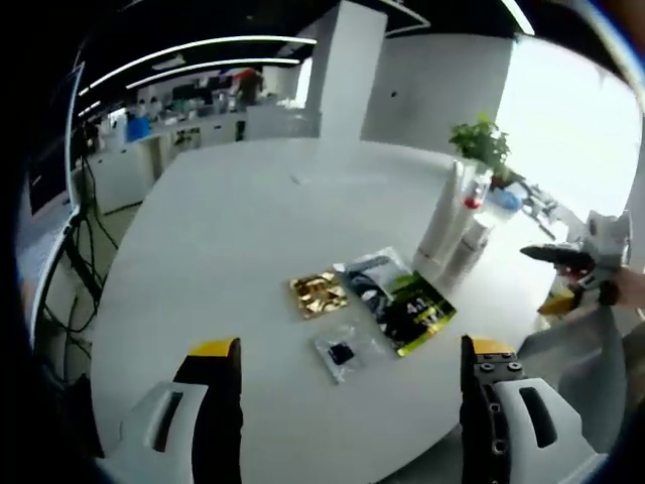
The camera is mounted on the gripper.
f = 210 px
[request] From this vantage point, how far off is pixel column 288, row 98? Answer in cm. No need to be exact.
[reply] I'd estimate 402 cm.
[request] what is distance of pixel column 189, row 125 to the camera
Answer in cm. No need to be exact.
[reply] Its depth is about 151 cm.
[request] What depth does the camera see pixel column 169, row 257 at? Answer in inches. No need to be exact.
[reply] 10 in.
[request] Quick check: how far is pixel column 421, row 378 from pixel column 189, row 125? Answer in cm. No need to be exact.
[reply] Around 256 cm, point to point.
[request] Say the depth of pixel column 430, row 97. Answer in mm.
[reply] Close to 2100 mm.
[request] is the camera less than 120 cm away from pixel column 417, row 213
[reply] yes
